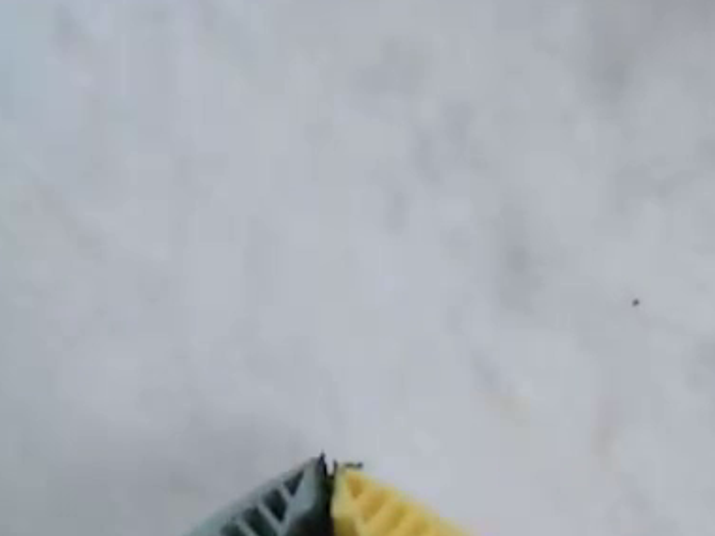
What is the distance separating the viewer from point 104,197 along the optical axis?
0.138 metres

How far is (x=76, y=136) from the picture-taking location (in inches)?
5.47

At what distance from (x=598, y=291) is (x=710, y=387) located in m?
0.023

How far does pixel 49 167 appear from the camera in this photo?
139mm

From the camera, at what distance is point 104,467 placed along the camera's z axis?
0.437 feet

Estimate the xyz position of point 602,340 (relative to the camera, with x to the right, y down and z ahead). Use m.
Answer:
(0.038, 0.011, 0.133)

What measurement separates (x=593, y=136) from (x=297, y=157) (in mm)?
47

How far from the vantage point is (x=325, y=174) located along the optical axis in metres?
0.137

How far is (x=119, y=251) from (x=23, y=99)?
2.9 cm

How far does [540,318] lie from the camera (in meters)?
0.134

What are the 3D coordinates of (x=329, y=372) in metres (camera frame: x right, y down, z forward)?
(-0.004, 0.016, 0.134)

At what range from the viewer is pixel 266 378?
0.440ft

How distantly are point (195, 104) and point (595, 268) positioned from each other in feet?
0.225

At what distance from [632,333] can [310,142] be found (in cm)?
5.9

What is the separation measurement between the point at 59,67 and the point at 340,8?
0.151 feet

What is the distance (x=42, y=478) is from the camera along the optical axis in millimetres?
133

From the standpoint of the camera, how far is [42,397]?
5.30 inches

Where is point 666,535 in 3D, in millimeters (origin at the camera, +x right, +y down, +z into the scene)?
(48, 41, 130)
